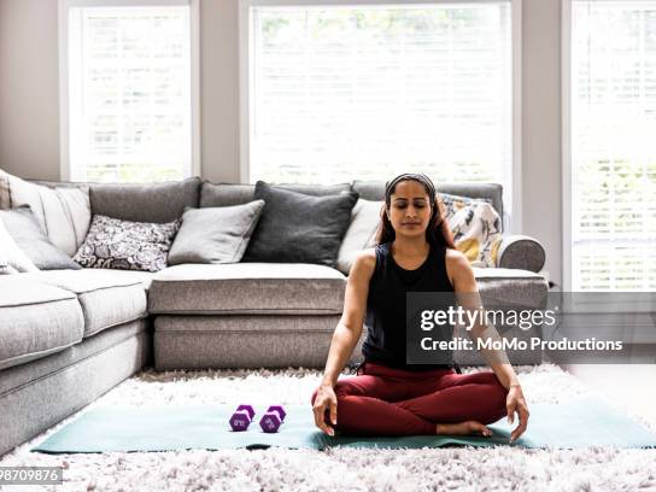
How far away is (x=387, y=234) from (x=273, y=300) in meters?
1.01

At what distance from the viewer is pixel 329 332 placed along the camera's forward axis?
3180 millimetres

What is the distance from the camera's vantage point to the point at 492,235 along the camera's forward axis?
3.59 meters

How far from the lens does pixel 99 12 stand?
4581mm

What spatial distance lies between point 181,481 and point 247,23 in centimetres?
349

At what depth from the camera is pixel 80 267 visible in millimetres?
3587

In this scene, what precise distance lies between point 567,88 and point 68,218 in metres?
3.14

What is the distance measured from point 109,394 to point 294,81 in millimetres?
2587

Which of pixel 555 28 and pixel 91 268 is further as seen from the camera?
pixel 555 28

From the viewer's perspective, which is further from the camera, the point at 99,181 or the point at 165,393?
the point at 99,181

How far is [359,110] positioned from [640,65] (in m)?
1.83

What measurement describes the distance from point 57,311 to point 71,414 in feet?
1.39

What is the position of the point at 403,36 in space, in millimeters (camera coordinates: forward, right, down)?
(4523, 490, -1359)

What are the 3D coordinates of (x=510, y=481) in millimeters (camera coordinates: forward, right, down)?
(1624, 427, 551)

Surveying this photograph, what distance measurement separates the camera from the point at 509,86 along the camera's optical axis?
4.46 meters

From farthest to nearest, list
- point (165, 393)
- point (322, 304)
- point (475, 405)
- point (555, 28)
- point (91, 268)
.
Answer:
point (555, 28) → point (91, 268) → point (322, 304) → point (165, 393) → point (475, 405)

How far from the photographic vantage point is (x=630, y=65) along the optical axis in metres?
4.46

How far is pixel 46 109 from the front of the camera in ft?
15.1

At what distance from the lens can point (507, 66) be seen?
4.48 m

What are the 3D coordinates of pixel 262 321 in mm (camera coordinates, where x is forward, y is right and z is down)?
(3156, -296, 340)

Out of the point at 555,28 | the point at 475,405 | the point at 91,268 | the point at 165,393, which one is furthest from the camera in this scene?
the point at 555,28

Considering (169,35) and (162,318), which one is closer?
(162,318)

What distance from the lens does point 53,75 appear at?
180 inches
